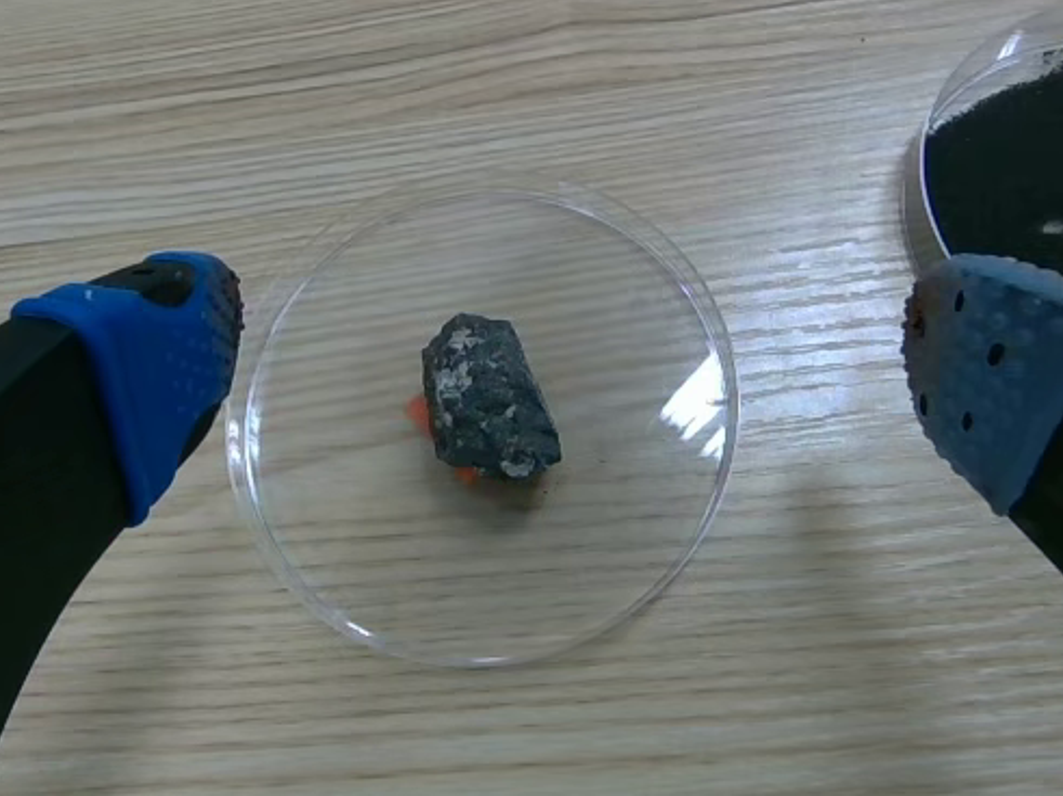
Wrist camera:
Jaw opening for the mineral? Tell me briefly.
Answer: That'd be about 0.8 inches.
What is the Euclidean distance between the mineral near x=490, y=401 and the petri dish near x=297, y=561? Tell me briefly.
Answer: It comes to 1.8 inches.
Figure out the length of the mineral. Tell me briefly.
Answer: Around 1.2 inches, longest side.
